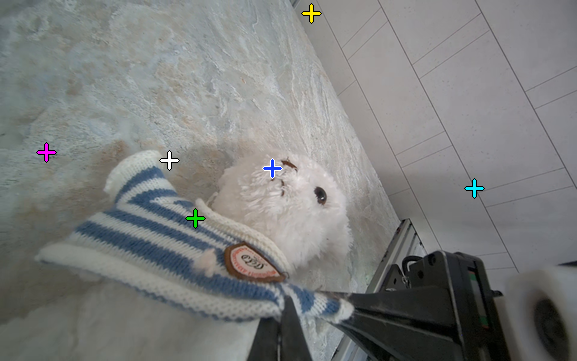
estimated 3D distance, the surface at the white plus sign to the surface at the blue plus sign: 13.4 cm
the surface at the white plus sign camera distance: 22.0 cm
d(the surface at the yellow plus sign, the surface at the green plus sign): 73.7 cm
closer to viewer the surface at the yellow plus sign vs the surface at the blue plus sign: the surface at the blue plus sign
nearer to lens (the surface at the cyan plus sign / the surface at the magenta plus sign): the surface at the magenta plus sign
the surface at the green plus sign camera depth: 12.6 cm
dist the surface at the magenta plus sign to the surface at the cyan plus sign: 75.2 cm
